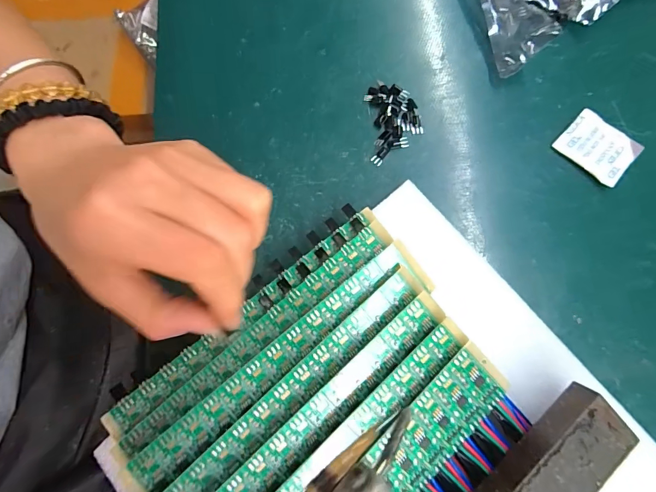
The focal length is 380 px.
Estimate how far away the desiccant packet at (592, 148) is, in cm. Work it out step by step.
Endpoints: (568, 126), (627, 169)
Actual size: about 4.4 cm
Size in the image = sqrt((627 - 568)^2 + (169 - 126)^2) = 73 px
Distance from the camera = focal length * actual size / size in the image = 380 * 4.4 / 73 = 22.9 cm
